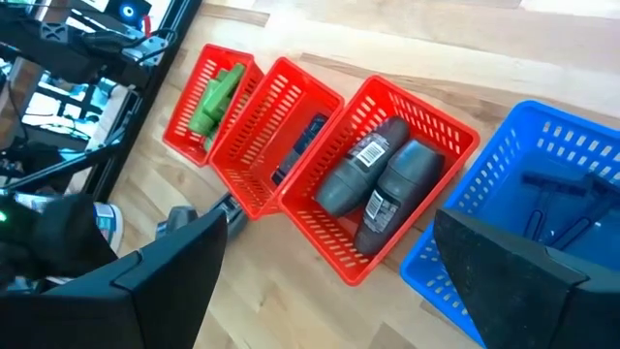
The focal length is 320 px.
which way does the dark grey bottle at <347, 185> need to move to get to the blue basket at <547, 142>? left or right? right
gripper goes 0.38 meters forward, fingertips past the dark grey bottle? Yes
